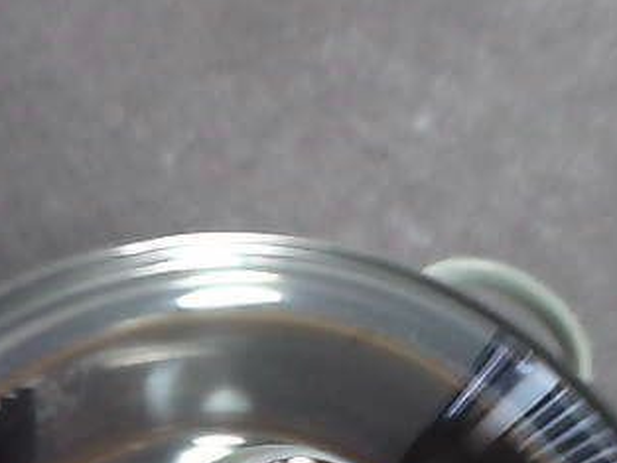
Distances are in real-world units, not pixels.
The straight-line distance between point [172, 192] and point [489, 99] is 8.6 in.
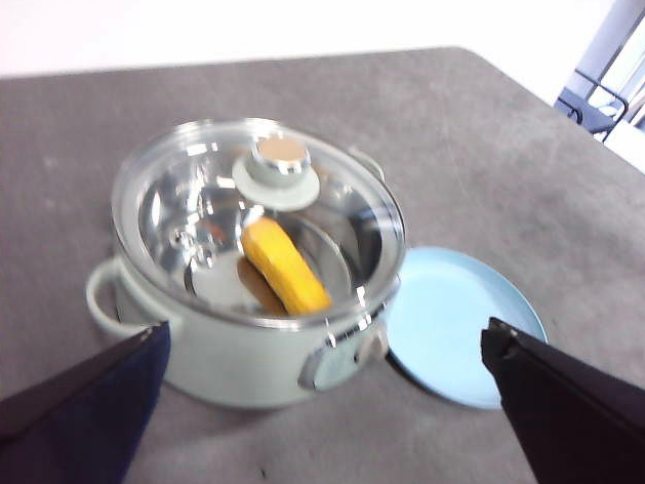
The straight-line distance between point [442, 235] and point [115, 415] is 22.7 in.
